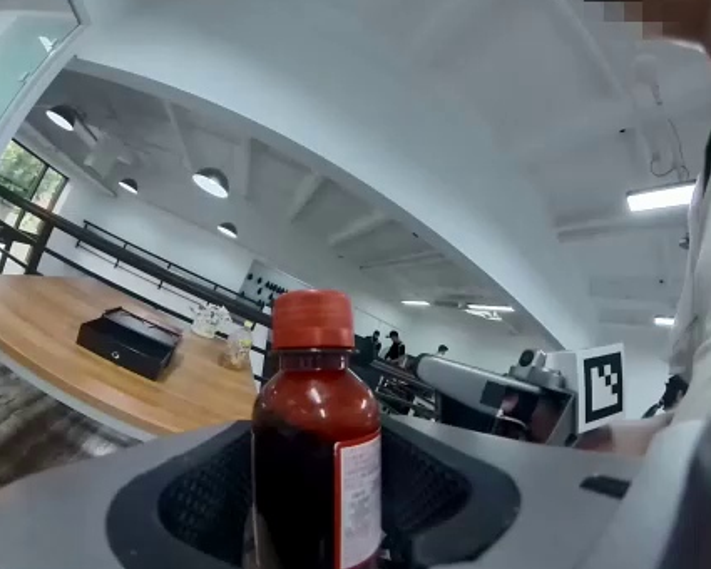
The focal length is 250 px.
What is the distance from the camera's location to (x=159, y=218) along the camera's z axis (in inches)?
223.62

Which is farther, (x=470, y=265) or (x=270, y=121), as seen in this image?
(x=470, y=265)

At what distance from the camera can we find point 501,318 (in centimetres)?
530.8

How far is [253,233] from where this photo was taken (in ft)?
22.23

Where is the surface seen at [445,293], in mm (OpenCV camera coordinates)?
(2416, 238, 6714)

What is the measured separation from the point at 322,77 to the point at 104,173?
5176 mm

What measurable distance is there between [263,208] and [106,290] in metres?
6.21

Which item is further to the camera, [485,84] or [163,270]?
[485,84]

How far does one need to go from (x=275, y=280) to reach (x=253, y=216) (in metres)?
2.29

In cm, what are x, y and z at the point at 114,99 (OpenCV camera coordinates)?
(-443.5, -371.0, 286.4)

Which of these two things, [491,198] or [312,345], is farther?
[491,198]

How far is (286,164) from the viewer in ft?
14.80

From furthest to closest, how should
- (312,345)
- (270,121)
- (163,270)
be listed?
(270,121) → (163,270) → (312,345)

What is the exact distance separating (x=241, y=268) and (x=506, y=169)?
6.80m

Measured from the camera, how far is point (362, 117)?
1.86 meters

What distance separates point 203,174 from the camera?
2703mm

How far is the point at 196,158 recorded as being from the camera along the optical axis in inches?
188.24

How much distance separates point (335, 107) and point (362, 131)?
0.29 m

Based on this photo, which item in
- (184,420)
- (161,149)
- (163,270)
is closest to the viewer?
(184,420)

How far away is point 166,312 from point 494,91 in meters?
3.34

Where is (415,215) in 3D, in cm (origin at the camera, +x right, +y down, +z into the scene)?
(49.4, -55.8, 202.1)

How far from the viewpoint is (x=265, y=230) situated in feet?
22.55

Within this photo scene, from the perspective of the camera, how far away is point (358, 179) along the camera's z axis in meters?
1.83
